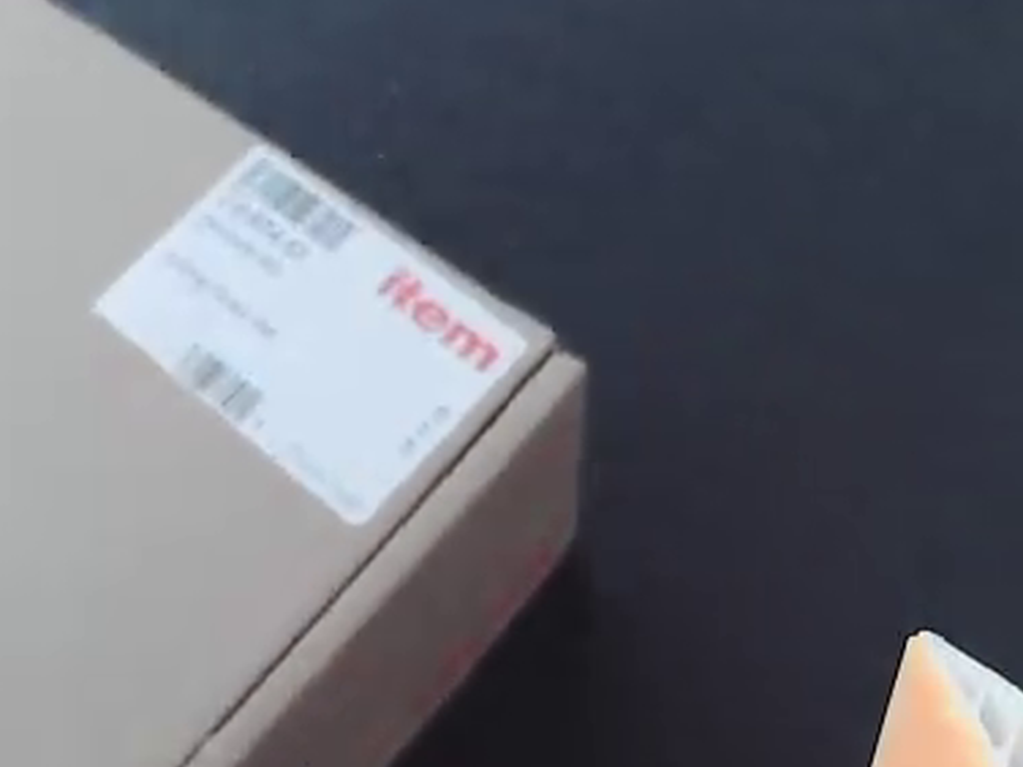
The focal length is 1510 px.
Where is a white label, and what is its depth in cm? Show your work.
Location: (276, 297)
Edges: (232, 420), (387, 234)
Size in the image = sqrt((387 - 232)^2 + (420 - 234)^2) = 242 px
Actual size: about 4.5 cm
Distance from the camera = focal length * actual size / size in the image = 1510 * 4.5 / 242 = 28.1 cm
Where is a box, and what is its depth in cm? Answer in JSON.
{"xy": [137, 474], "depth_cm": 26.0}
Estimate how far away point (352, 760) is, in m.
0.29
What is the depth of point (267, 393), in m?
0.26
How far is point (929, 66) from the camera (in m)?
0.38
